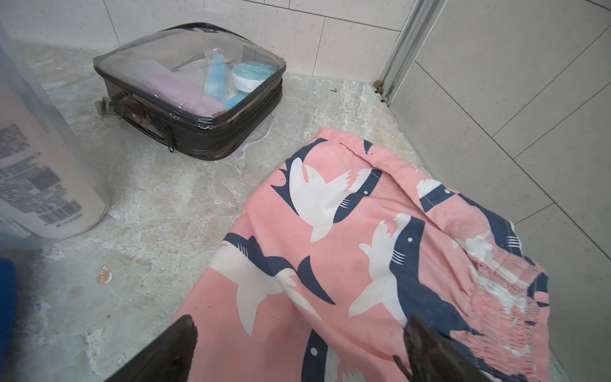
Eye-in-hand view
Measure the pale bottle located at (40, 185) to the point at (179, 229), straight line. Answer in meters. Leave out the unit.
0.081
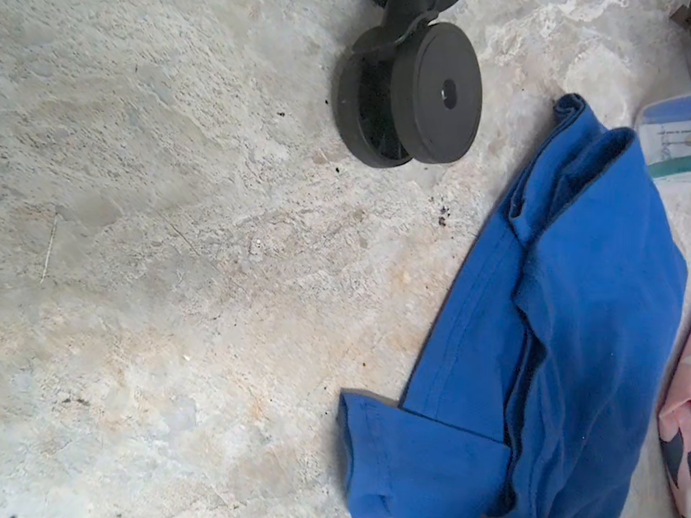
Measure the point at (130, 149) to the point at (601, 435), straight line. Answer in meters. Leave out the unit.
0.337
